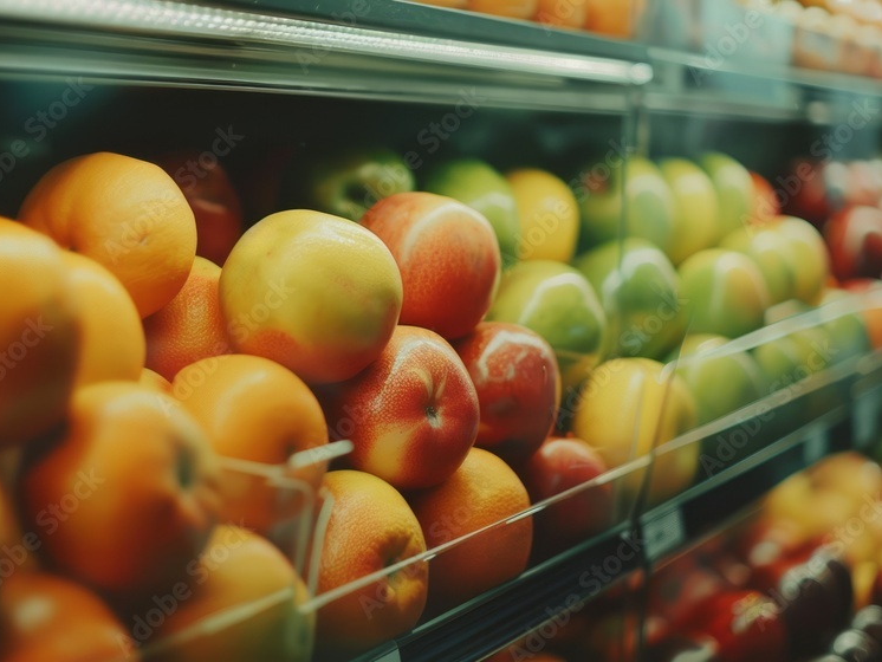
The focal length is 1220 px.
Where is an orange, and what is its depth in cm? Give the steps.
Pixel: (123, 491)
Endpoints: (116, 597), (133, 384)
Size in the image = sqrt((133 - 116)**2 + (597 - 384)**2) = 214 px
Real size ~ 7.8 cm
Depth = focal length * real size / size in the image = 1220 * 7.8 / 214 = 44.5 cm
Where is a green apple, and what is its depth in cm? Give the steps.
Pixel: (555, 313)
Endpoints: (513, 266), (598, 362)
Size in the image = sqrt((598 - 513)**2 + (362 - 266)**2) = 128 px
Real size ~ 7.6 cm
Depth = focal length * real size / size in the image = 1220 * 7.6 / 128 = 72.4 cm
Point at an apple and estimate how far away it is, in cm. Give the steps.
Pixel: (406, 411)
Endpoints: (369, 472), (447, 342)
Size in the image = sqrt((447 - 369)**2 + (472 - 342)**2) = 152 px
Real size ~ 7.2 cm
Depth = focal length * real size / size in the image = 1220 * 7.2 / 152 = 57.8 cm
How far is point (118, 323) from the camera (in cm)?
47.5
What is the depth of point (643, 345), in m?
0.80
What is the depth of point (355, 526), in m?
0.54
